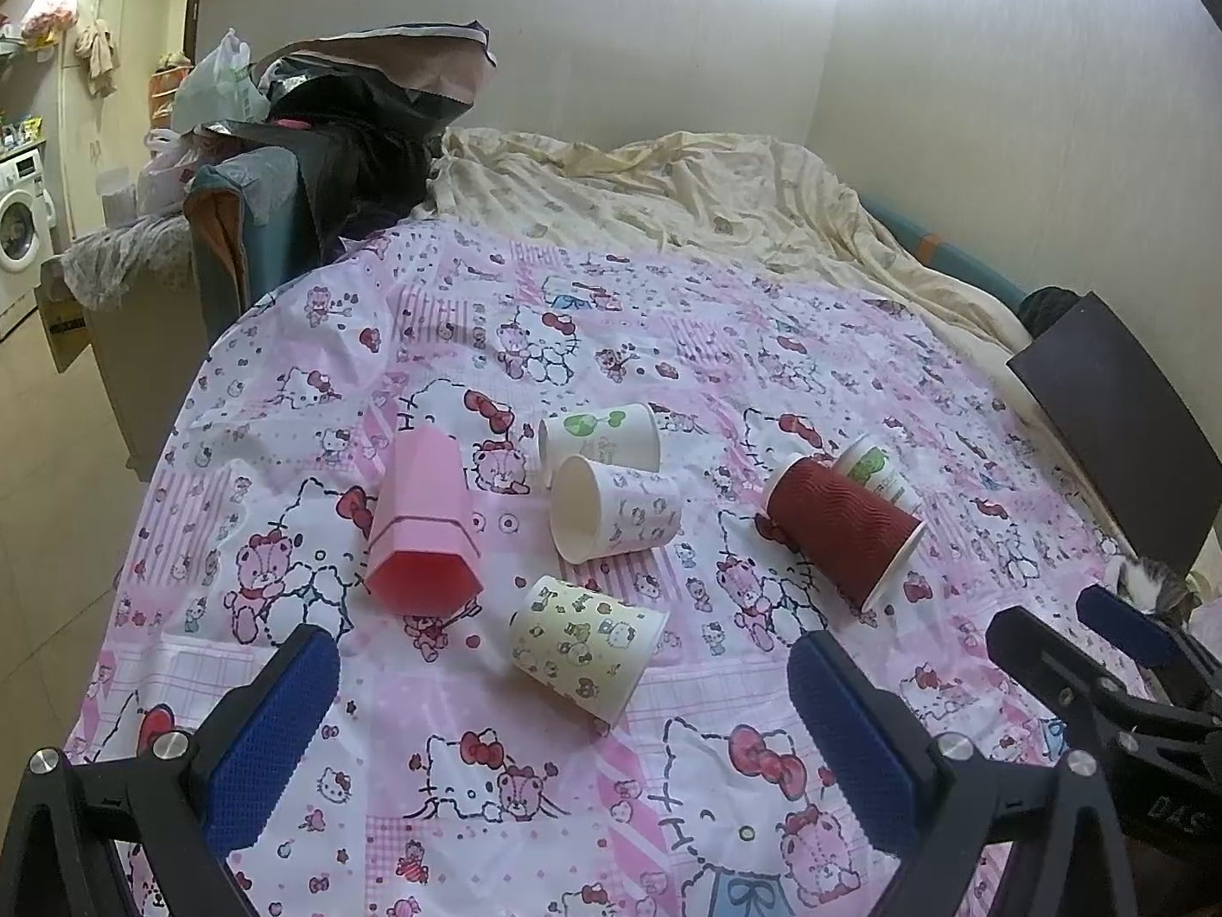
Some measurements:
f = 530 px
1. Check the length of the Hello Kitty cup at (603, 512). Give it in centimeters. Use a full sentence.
Lengthwise, the Hello Kitty cup at (603, 512) comes in at around 8.9 centimeters.
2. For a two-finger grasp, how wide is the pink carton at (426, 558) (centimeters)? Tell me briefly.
In reality, the pink carton at (426, 558) is 5.8 centimeters wide.
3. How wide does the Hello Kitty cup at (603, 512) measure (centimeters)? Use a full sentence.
From the image, the width of the Hello Kitty cup at (603, 512) is estimated at 5.7 centimeters.
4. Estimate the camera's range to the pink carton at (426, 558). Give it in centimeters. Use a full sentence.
From the viewpoint of this photo, the pink carton at (426, 558) is 28.1 centimeters away.
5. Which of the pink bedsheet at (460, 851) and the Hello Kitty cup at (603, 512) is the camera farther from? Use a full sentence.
Of the pink bedsheet at (460, 851) and the Hello Kitty cup at (603, 512), the camera is farther from the Hello Kitty cup.
